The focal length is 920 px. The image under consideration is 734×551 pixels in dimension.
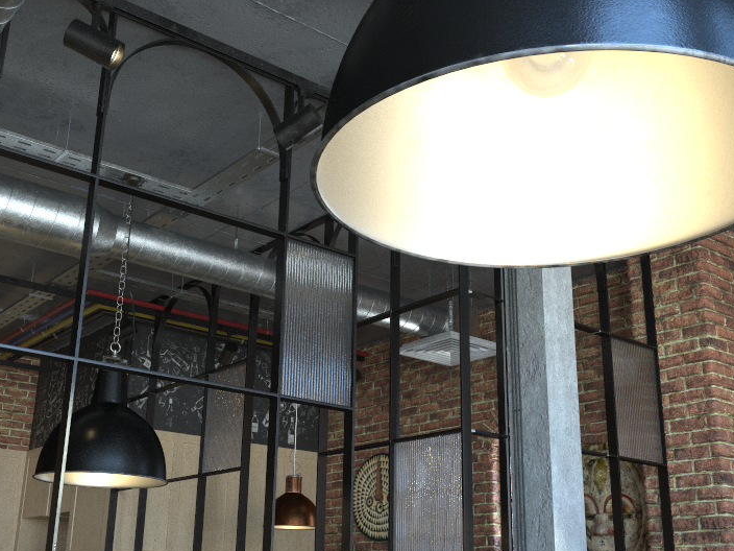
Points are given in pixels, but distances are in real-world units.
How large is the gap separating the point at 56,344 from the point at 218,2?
487cm

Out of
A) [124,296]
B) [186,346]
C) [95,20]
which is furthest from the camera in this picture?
[186,346]

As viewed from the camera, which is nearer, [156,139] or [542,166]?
[542,166]

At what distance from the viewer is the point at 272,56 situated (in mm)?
3399

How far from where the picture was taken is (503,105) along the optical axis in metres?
1.26

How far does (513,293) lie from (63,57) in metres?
2.05

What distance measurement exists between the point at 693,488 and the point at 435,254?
362cm

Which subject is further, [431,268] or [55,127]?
[431,268]

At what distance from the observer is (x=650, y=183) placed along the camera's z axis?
1209 mm

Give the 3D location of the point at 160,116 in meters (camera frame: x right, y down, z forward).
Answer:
(-0.86, -0.66, 3.82)

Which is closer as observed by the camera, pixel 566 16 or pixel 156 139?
pixel 566 16

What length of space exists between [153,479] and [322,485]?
0.85 meters

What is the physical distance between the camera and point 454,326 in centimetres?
548

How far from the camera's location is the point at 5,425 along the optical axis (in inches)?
288

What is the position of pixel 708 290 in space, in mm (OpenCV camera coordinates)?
(1690, 76, 4597)

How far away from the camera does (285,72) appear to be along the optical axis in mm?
3223

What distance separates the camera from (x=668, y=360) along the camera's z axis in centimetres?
464

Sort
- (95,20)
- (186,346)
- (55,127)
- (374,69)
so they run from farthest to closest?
(186,346) > (55,127) > (95,20) > (374,69)

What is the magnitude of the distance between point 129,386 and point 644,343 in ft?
11.4

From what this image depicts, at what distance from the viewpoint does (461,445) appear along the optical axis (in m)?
3.64

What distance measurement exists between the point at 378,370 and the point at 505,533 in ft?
10.8

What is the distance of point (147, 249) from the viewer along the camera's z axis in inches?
170

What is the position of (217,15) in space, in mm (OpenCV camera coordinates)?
(-516, -891, 3161)
